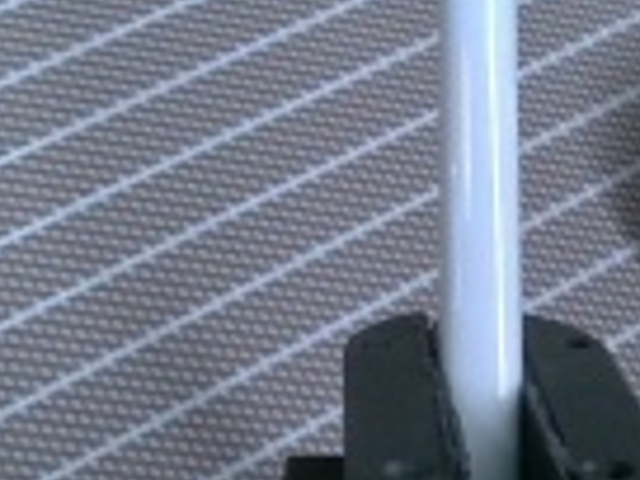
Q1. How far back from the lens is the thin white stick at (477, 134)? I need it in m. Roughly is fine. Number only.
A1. 0.10

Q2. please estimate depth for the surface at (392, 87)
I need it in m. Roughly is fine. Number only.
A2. 0.19

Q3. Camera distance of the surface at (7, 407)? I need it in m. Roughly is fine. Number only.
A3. 0.16

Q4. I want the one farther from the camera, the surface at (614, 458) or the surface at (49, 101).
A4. surface at (49, 101)

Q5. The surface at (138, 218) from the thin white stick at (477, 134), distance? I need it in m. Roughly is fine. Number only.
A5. 0.09

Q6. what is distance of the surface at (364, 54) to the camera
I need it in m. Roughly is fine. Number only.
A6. 0.19

